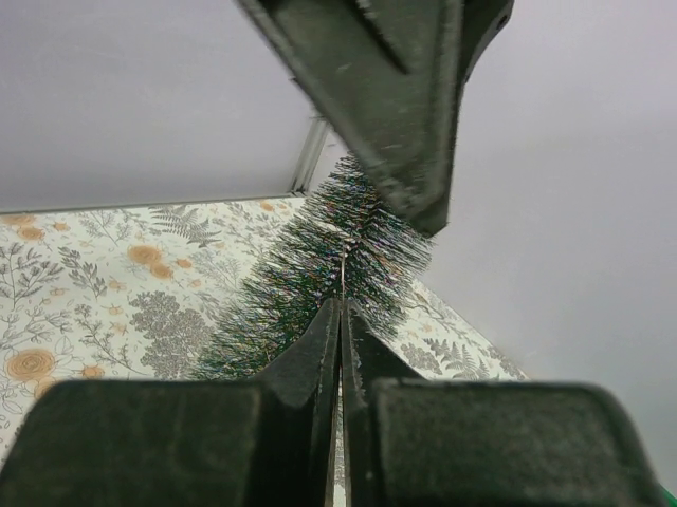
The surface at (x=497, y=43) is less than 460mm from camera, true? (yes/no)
no
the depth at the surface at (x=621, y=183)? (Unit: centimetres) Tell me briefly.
Along the camera's viewing axis, the surface at (x=621, y=183) is 59.5cm out.
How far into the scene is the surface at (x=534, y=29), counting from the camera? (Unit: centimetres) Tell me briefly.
From the viewpoint of this photo, the surface at (x=534, y=29) is 63.7cm away.
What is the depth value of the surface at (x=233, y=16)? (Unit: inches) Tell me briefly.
Along the camera's viewing axis, the surface at (x=233, y=16) is 26.6in out.
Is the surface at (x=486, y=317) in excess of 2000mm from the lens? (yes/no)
no
